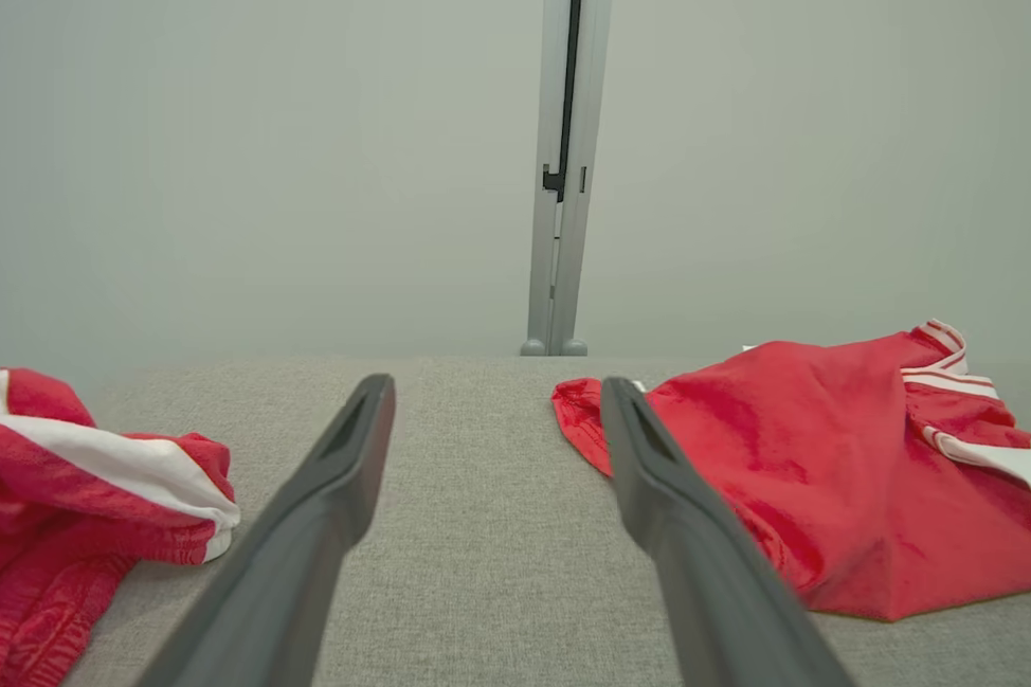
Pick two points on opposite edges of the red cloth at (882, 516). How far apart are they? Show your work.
True span: about 16.8 cm
Opposite edges: (806, 345), (925, 610)
Apparent span = sqrt((925 - 806)^2 + (610 - 345)^2) = 290 px
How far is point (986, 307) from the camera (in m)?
0.844
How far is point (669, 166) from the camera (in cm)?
71.6
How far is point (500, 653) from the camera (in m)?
0.218
